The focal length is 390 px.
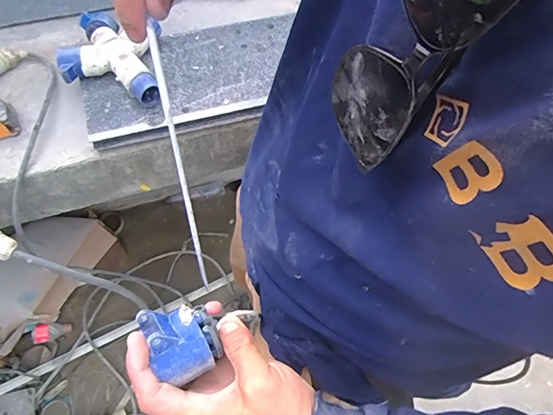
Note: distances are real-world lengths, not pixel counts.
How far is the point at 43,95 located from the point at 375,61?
2.264 feet

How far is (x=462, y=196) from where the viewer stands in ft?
0.612

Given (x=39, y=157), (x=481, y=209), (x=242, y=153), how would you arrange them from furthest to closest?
(x=242, y=153) → (x=39, y=157) → (x=481, y=209)

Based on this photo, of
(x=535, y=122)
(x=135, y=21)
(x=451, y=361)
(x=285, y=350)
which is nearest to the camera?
(x=535, y=122)

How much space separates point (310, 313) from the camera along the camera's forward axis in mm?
351

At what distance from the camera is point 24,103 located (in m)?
0.681

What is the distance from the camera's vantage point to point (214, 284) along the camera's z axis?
1.264 meters

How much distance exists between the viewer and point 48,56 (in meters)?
0.745

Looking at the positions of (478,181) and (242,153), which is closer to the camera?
(478,181)

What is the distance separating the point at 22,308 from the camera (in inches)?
41.09

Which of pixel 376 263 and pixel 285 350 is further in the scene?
pixel 285 350

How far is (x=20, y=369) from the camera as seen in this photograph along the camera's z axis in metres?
1.064

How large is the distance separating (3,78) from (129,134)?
303 mm

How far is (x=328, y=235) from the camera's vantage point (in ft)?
0.903

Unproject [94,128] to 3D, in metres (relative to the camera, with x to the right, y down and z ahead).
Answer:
(-0.298, -0.129, 0.621)

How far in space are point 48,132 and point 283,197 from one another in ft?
1.783

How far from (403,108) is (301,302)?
21.5cm

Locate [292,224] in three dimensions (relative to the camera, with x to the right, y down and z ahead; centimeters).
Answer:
(1.1, 1.3, 30.3)

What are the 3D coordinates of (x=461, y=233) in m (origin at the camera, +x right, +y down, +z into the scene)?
(0.086, 0.012, 0.192)

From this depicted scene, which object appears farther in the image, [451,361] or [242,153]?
[242,153]

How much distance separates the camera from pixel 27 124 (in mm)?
665

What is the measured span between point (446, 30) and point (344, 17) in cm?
10.6
